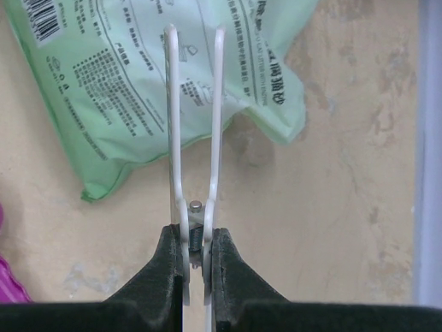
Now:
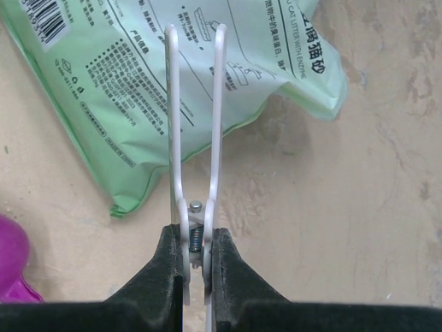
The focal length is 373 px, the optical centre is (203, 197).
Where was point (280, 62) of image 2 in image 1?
[246, 89]
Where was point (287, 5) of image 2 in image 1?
[256, 42]
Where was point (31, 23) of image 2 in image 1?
[29, 20]
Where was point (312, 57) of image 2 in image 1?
[274, 89]
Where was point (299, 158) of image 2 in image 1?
[262, 171]
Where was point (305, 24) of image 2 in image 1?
[270, 60]
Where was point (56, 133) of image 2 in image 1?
[42, 118]
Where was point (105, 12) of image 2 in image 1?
[95, 24]
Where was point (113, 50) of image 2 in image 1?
[98, 57]
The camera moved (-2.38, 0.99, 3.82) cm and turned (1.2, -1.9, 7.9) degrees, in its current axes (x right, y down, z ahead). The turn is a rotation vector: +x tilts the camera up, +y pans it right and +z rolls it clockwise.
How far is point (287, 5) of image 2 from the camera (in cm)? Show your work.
Match in image 1: (256, 42)
Lens distortion: small
Corrected for the turn = (256, 42) rotated by (-1.2, 1.9, -7.9) degrees = (247, 44)
Shift in x = 247 - 287 = -40 px
Pixels from centre = 247 - 203 = 44 px
Depth = (focal length * move right - pixels from centre * move ahead) / shift = (373 * (-2.38) - 44 * 3.82) / (-40) = (-887.74 - 168.08) / (-40) = -1055.82 / (-40) = 26.4 cm
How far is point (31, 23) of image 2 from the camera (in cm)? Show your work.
Match in image 1: (29, 20)
Lens distortion: small
Corrected for the turn = (29, 20) rotated by (-1.2, 1.9, -7.9) degrees = (24, 56)
Shift in y = 56 - 23 = 33 px
Pixels from centre = 56 - 197 = -141 px
Depth = (focal length * move down - pixels from centre * move ahead) / shift = (373 * 0.99 - (-141) * 3.82) / 33 = (369.27 - (-538.62)) / 33 = 907.89 / 33 = 27.5 cm
